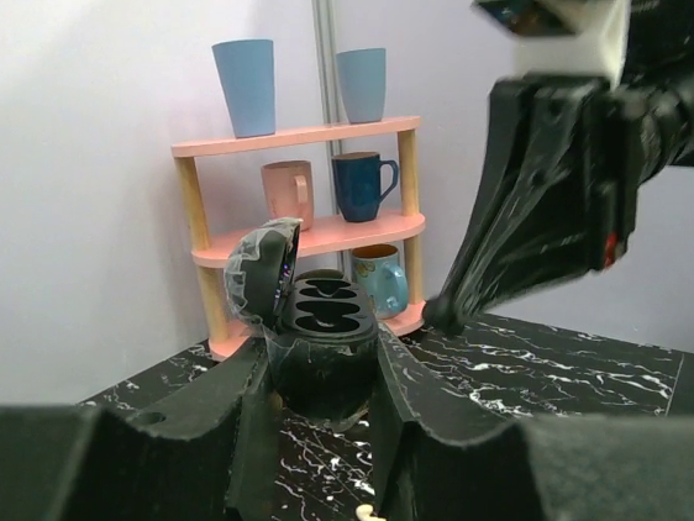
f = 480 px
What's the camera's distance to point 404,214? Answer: 85.6 centimetres
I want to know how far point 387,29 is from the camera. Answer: 92.5 centimetres
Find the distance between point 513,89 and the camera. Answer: 24.7 centimetres
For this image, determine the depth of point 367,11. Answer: 93.8 centimetres
